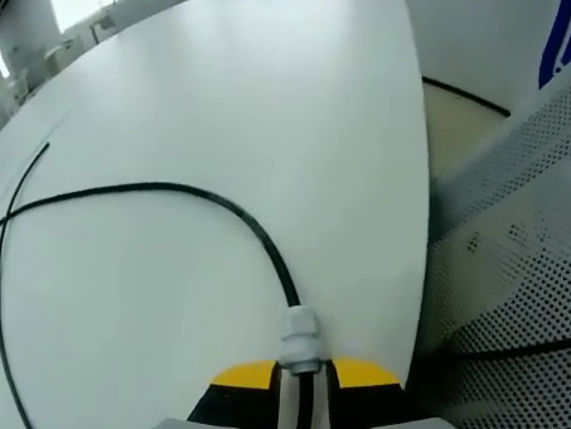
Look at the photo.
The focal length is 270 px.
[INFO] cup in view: no
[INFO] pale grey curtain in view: no
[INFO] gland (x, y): (301, 342)
